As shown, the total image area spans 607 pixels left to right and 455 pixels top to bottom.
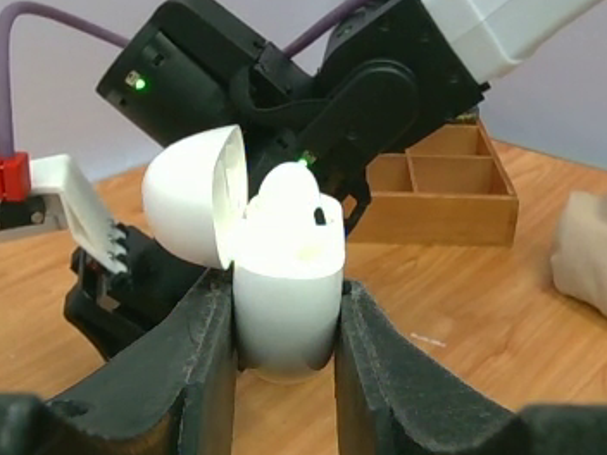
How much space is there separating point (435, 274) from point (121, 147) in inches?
15.76

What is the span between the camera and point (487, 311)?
523mm

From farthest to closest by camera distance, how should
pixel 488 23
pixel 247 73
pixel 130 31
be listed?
pixel 130 31 > pixel 247 73 > pixel 488 23

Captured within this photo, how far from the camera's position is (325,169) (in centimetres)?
30.8

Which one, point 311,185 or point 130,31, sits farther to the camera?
point 130,31

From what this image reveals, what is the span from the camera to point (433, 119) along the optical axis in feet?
0.975

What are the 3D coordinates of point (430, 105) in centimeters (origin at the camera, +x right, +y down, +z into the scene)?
(5.5, -5.3, 29.4)

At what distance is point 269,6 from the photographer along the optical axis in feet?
2.868

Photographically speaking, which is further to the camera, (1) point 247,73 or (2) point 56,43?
(2) point 56,43

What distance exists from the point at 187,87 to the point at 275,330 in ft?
0.726

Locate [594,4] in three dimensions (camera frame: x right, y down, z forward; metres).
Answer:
(0.121, -0.093, 0.278)

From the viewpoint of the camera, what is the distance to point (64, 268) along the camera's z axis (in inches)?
22.65

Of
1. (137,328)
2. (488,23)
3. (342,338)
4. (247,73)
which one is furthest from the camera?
(137,328)

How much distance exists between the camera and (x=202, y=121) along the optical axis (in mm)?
313

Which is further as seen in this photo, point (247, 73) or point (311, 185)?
point (247, 73)

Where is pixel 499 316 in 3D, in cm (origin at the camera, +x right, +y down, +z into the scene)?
(14.8, 6.7, 51.6)

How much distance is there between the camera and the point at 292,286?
4.48 inches

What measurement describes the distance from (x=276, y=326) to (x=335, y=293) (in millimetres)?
14

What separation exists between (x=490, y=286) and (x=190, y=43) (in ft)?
1.133

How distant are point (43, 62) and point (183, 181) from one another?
620 mm

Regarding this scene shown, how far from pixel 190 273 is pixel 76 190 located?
7.0 centimetres

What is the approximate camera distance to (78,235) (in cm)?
32.5

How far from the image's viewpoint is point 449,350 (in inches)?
18.94
